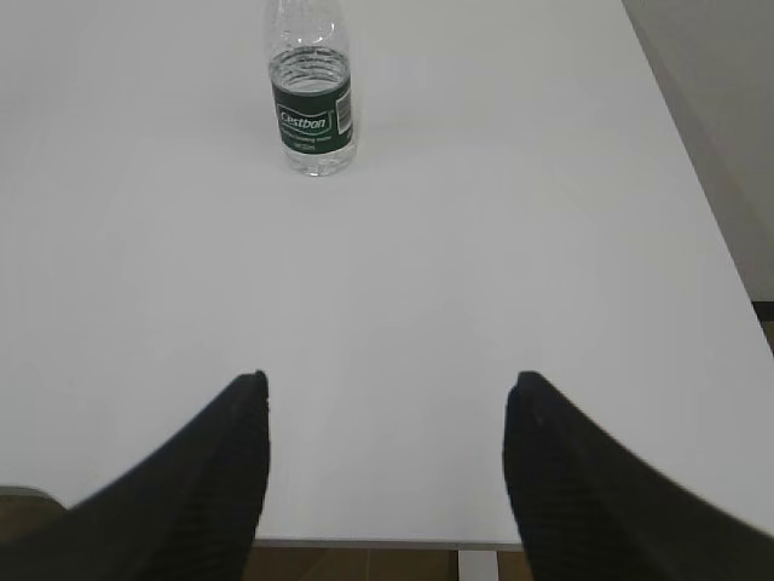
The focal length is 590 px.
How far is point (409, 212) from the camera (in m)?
0.463
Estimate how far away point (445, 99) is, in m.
0.548
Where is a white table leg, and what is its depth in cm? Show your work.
Location: (477, 563)
Edge pixels: (458, 565), (497, 565)
Apparent size = 497 − 458 = 39 px
Actual size ≈ 2.1 cm
Distance from the camera = focal length × actual size ÷ apparent size = 590 × 2.1 ÷ 39 = 31.8 cm
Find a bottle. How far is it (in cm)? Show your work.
Location: (307, 41)
Edge pixels: (273, 89), (350, 84)
Apparent size = √((350 − 273)² + (89 − 84)²) = 77 px
Actual size ≈ 5.6 cm
Distance from the camera = focal length × actual size ÷ apparent size = 590 × 5.6 ÷ 77 = 42.9 cm
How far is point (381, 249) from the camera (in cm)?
44.0
